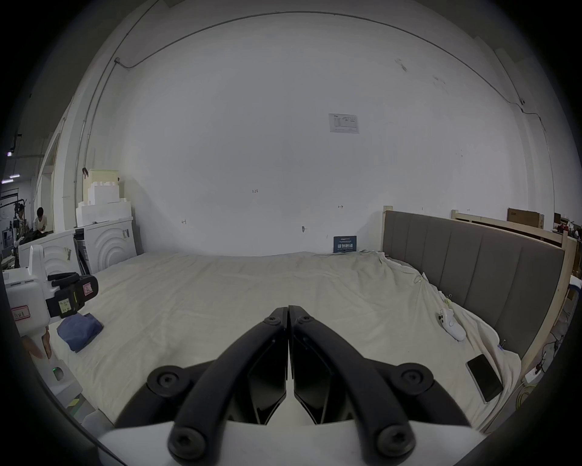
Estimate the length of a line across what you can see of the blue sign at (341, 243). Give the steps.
True span ≈ 17.3 cm
Opposite edges: (333, 244), (356, 243)
Span in the image = sqrt((356 - 333)^2 + (244 - 243)^2) = 23 px
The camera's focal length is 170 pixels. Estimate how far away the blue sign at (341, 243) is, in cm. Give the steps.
Depth = focal length * true span / span in the image = 170 * 17.3 / 23 = 127.9 cm
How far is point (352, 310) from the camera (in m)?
0.514
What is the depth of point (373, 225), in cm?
119.2
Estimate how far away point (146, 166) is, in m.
1.173
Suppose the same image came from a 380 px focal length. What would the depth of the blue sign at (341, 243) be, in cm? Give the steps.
Depth = focal length * true span / span in the image = 380 * 17.3 / 23 = 285.8 cm
